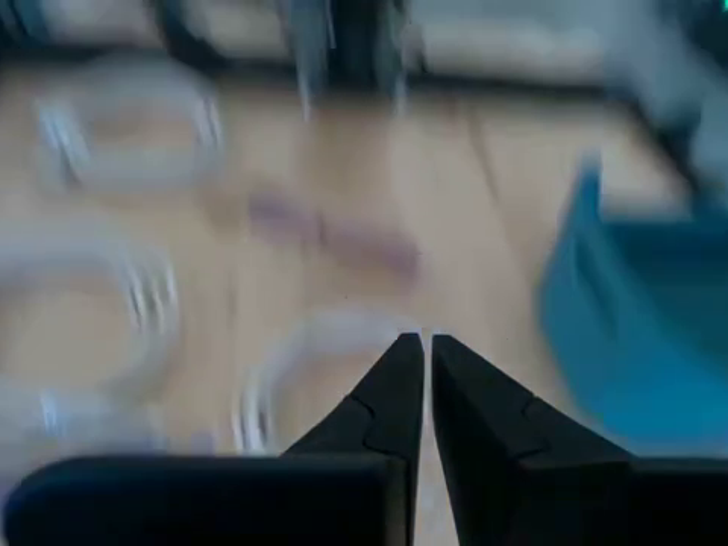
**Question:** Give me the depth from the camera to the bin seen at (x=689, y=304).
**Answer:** Approximately 42.6 cm.

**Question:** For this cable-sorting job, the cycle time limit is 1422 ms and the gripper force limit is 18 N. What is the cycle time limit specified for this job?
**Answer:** The cycle time limit is 1422 ms.

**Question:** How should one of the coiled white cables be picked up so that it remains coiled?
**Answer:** Grip the whole bundle together

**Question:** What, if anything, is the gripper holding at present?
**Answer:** Nothing visible

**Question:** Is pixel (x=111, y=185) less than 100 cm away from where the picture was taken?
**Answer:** Yep.

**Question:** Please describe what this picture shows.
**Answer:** A blurry view past dark gripper fingers shows a light wooden surface with several coiled white cables, a small purplish object and a blue container at the right.

